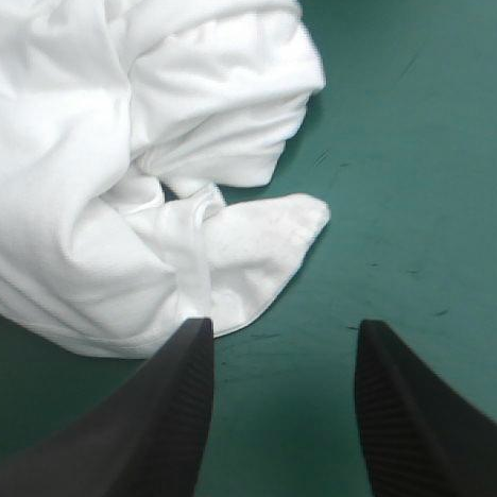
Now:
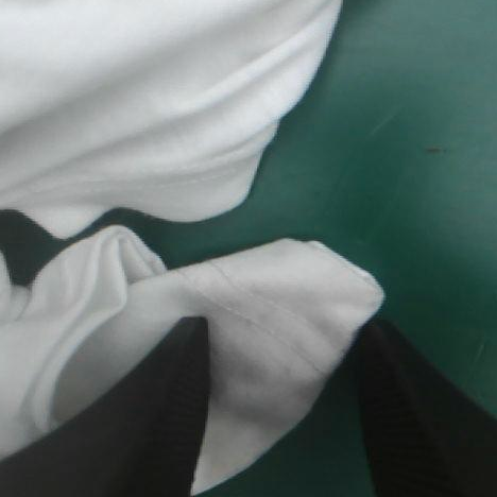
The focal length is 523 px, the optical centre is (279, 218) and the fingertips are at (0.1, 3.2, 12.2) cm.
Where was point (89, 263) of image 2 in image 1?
[203, 198]
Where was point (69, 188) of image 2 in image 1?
[203, 161]
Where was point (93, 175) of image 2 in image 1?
[215, 153]
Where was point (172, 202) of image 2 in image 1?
[243, 170]
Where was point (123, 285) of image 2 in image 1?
[217, 207]
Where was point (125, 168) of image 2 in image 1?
[230, 148]
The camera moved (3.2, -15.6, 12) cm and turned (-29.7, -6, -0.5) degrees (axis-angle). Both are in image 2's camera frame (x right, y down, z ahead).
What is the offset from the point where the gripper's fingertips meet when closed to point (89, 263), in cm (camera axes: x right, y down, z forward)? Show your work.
In image 1: (203, 198)
Lens distortion: small
With the camera's turn undone = (203, 198) rotated by (29.7, 6, 0.5) degrees = (253, -106)
Shift in y = -106 − 263 = -369 px
Pixels from centre = -106 − 218 = -324 px
Depth = (focal length × move down − pixels from centre × move ahead) / shift = (523 × (-15.6) − (-324) × 12) / (-369) = (-8158.8 − (-3888)) / (-369) = -4270.8 / (-369) = 11.6 cm
Right of the camera = (x − centre x) × depth / focal length = (89 − 279) × 11.6 / 523 = -4.2 cm
Down from the camera = (y − centre y) × depth / focal length = (263 − 218) × 11.6 / 523 = 1.0 cm
From the fingertips = (right, down, depth) − fingertips = (-4.2, 1.0, 11.6) − (0.1, 3.2, 12.2) = (-4.3, -2.2, -0.6) cm
Between the fingers? no
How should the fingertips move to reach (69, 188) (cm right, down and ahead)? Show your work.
In image 1: (203, 161)
Lens distortion: small
With the camera's turn undone = (203, 161) rotated by (29.7, 6, 0.5) degrees = (251, -159)
Shift in y = -159 − 188 = -347 px
Pixels from centre = -159 − 218 = -377 px
Depth = (focal length × move down − pixels from centre × move ahead) / shift = (523 × (-15.6) − (-377) × 12) / (-347) = (-8158.8 − (-4524)) / (-347) = -3634.8 / (-347) = 10.5 cm
Right of the camera = (x − centre x) × depth / focal length = (69 − 279) × 10.5 / 523 = -4.2 cm
Down from the camera = (y − centre y) × depth / focal length = (188 − 218) × 10.5 / 523 = -0.6 cm
From the fingertips = (right, down, depth) − fingertips = (-4.2, -0.6, 10.5) − (0.1, 3.2, 12.2) = (-4.3, -3.8, -1.7) cm
Between the fingers? no
